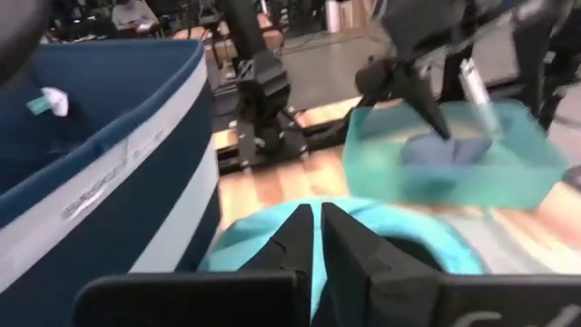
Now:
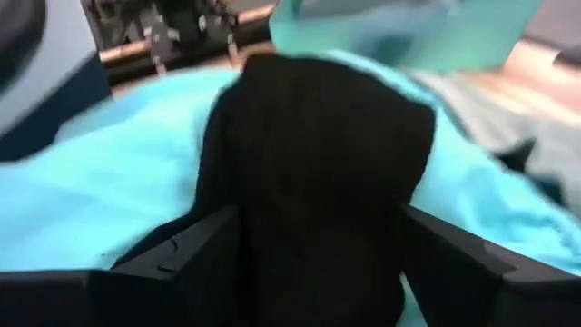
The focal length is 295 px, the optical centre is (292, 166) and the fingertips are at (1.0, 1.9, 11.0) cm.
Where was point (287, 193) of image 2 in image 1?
out of view
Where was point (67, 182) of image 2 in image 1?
out of view
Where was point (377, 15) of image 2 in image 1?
[426, 167]
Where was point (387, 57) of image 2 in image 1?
[433, 192]
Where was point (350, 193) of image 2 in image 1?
out of view
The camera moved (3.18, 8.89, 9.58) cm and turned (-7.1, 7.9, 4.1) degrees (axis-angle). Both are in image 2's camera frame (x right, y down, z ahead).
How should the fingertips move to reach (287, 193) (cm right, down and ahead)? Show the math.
Same point in image 1: out of view, so can't triangulate
Depth ≈ 10.9 cm
Right of the camera = (x − centre x) × depth ÷ focal length = (287 − 292) × 10.9 ÷ 295 = -0.2 cm
Down from the camera = (y − centre y) × depth ÷ focal length = (193 − 166) × 10.9 ÷ 295 = 1.0 cm
Offset = (right, down, depth) − fingertips = (-0.2, 1.0, 10.9) − (1.0, 1.9, 11.0) = (-1.2, -0.9, -0.1) cm
Is that point where the fingertips would close? yes
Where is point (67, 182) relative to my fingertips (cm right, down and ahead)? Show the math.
Same point in image 1: out of view, so can't triangulate
Depth ≈ 10.8 cm
Right of the camera = (x − centre x) × depth ÷ focal length = (67 − 292) × 10.8 ÷ 295 = -8.2 cm
Down from the camera = (y − centre y) × depth ÷ focal length = (182 − 166) × 10.8 ÷ 295 = 0.6 cm
Offset = (right, down, depth) − fingertips = (-8.2, 0.6, 10.8) − (1.0, 1.9, 11.0) = (-9.2, -1.3, -0.2) cm
Is that point where the fingertips would close? no
